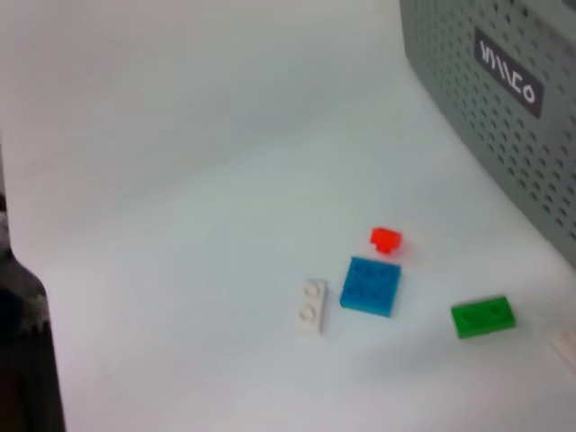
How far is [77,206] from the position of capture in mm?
435

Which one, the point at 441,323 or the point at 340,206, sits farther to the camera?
the point at 340,206

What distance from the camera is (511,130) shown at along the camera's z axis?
290 millimetres

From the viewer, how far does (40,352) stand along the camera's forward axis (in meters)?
1.273

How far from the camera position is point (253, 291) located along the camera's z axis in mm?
358

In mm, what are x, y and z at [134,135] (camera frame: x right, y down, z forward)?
(-134, -70, 460)

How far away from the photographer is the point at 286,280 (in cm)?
35.6

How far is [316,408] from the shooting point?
1.020ft

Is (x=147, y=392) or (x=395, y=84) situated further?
(x=395, y=84)

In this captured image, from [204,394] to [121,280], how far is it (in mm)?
109

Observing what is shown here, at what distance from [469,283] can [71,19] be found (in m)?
0.478

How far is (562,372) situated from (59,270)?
33.9cm

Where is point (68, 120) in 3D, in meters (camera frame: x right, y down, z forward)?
(-0.200, -0.088, 0.490)

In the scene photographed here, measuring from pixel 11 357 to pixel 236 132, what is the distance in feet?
3.594

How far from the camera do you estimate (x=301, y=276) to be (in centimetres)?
35.5

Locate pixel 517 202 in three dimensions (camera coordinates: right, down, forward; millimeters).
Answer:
(132, -10, 326)

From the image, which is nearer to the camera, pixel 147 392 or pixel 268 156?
pixel 147 392

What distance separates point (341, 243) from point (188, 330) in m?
0.115

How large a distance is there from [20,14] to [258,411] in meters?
0.516

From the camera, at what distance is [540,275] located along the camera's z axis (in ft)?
1.039

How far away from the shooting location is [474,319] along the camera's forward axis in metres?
0.302
